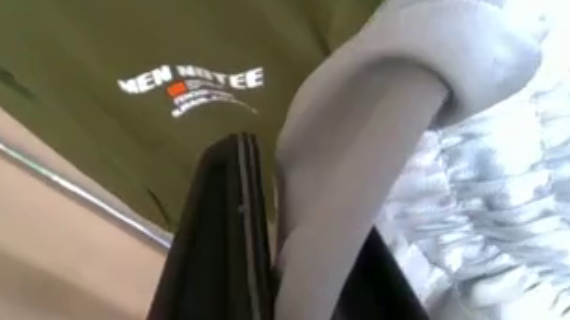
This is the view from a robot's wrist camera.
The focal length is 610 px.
The distance from the camera to the surface at (136, 140) is 60.9 cm.
The straight-line distance between the surface at (30, 306) and the surface at (40, 214) is 14.3 cm.
Seen from the camera, the surface at (40, 214) lies at a depth of 69.3 cm.
The camera is separated from the surface at (246, 99) by 53.0 cm.
Relative to the camera, the surface at (133, 207) sits at a depth of 72.2 cm.
As the crow flies, the surface at (133, 207) to the surface at (298, 13) is 38.2 cm.
Measured from the camera, the surface at (298, 13) is 43.4 cm away.
distance from the surface at (136, 140) to the surface at (110, 166) is roughly 5.4 cm
